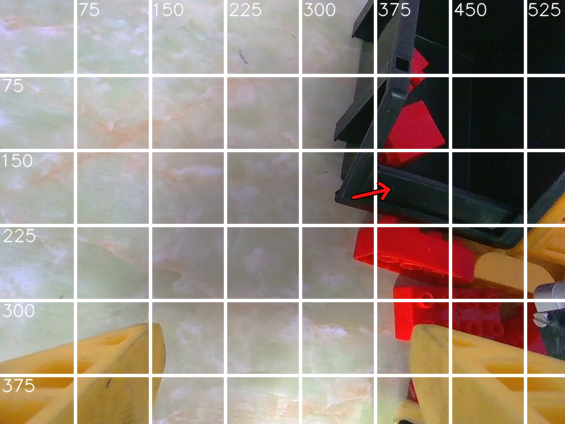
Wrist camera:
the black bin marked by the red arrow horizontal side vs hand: right
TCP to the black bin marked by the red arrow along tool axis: 11 cm
